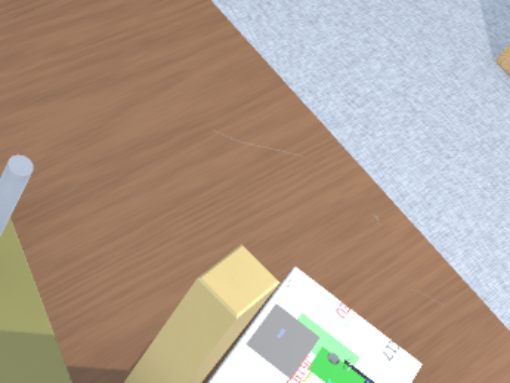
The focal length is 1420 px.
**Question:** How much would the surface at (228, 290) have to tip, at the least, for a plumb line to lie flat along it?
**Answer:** 90°

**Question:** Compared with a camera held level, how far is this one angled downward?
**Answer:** 45°

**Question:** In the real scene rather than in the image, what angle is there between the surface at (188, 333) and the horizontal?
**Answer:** 90°

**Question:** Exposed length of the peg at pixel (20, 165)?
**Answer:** 5.7 cm

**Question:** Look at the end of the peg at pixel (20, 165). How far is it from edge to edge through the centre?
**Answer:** 0.9 cm

